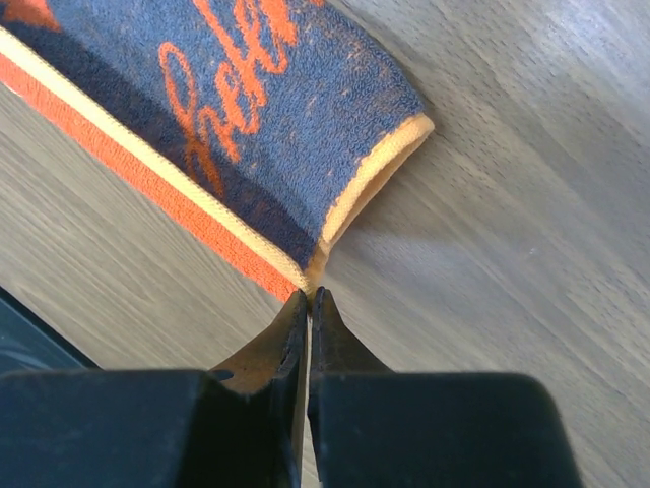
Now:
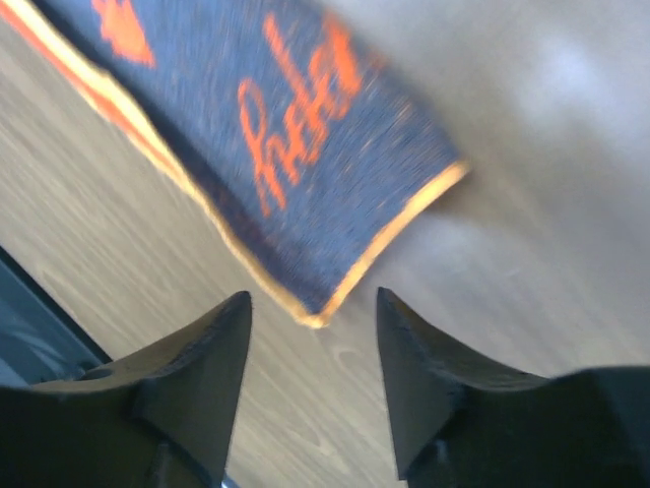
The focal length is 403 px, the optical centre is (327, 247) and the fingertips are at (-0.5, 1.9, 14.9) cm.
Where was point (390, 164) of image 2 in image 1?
[338, 120]
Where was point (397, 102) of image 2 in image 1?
[343, 44]
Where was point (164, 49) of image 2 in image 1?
[68, 10]
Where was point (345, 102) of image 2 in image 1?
[283, 52]
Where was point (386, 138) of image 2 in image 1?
[333, 91]
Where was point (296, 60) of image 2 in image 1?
[217, 8]
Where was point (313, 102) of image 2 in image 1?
[246, 58]
